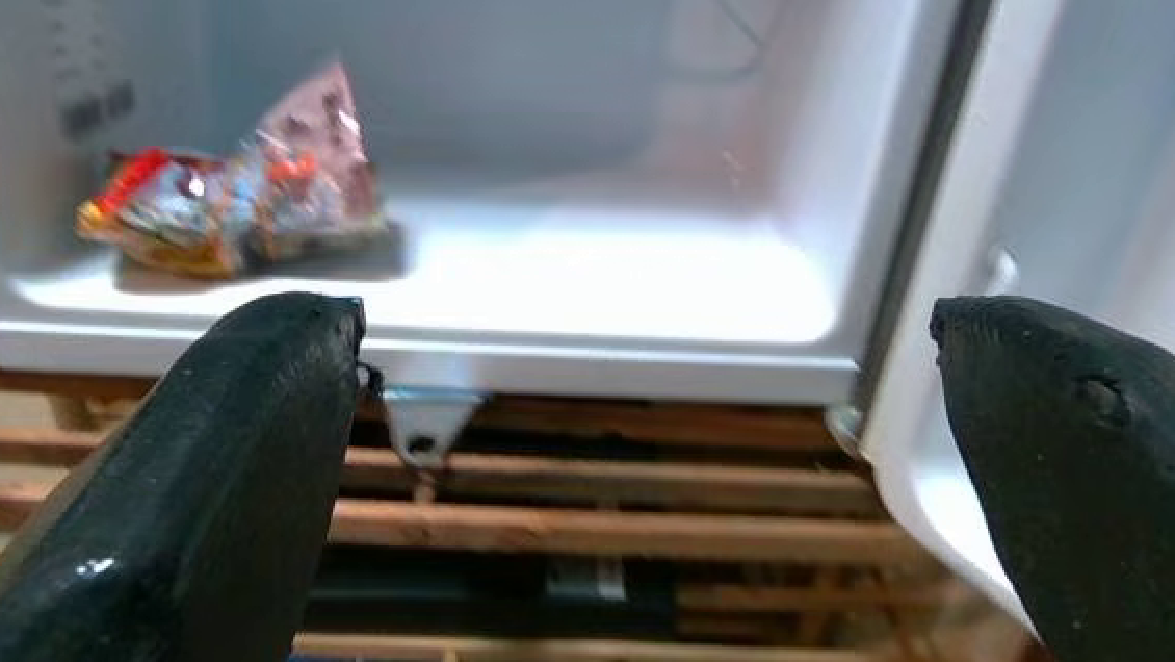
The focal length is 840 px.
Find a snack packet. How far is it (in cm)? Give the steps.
Position in the image: (290, 194)
Opposite edges: (127, 255), (363, 146)
Span in the image = √((363 − 127)² + (255 − 146)²) = 260 px
Real span ≈ 10.4 cm
Distance from the camera = focal length × real span / span in the image = 840 × 10.4 / 260 = 33.6 cm
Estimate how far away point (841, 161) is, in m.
0.36
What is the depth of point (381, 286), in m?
0.38
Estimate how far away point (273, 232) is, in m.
0.35
